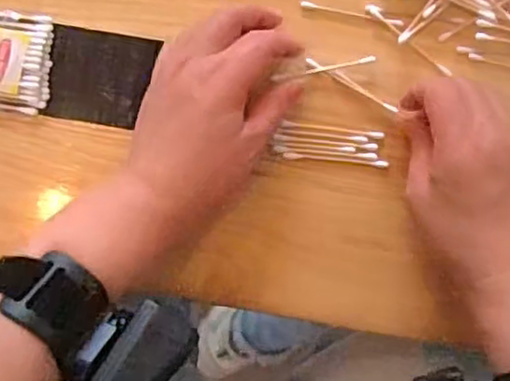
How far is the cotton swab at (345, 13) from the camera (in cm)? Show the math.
Opposite edges: (299, 4), (403, 22)
Real span ≈ 7.3 cm
Span in the image = √((403 - 299)² + (22 - 4)²) = 106 px
Focal length ≈ 630 px
Distance from the camera = focal length × real span / span in the image = 630 × 7.3 / 106 = 43.4 cm
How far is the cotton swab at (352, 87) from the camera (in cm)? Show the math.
Opposite edges: (304, 59), (398, 110)
Real span ≈ 7.2 cm
Span in the image = √((398 - 304)² + (110 - 59)²) = 107 px
Distance from the camera = focal length × real span / span in the image = 630 × 7.2 / 107 = 42.4 cm
